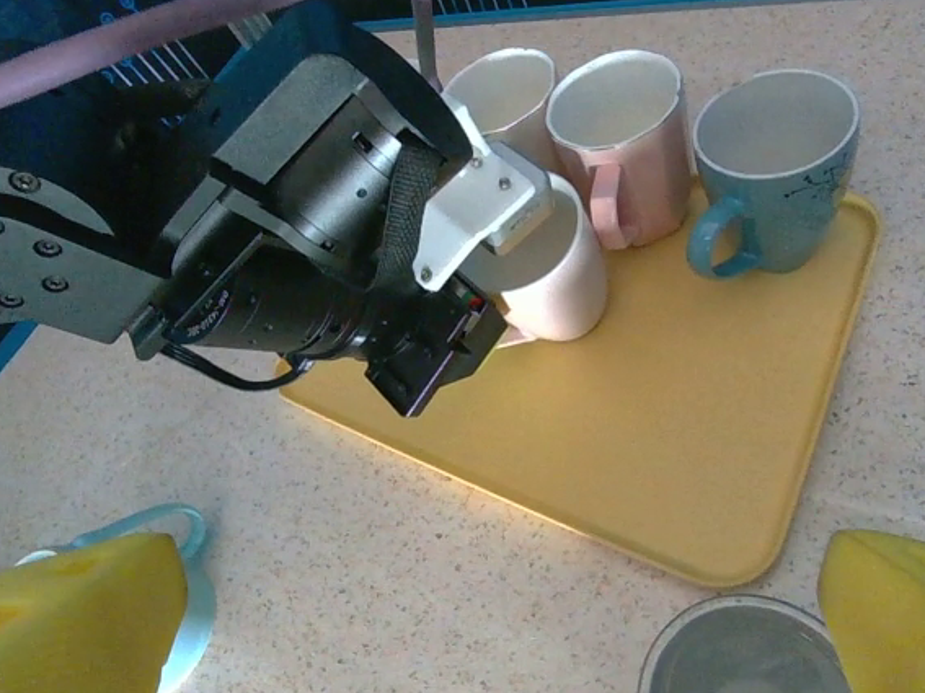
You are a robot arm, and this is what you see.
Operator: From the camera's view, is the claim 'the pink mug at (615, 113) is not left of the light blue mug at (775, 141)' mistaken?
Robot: Yes
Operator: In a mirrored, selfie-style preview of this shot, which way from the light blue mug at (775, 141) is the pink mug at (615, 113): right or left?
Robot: Right
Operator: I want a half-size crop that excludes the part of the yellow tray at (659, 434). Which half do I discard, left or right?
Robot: Right
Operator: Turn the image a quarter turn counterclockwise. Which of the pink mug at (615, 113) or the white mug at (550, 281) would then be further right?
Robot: The white mug
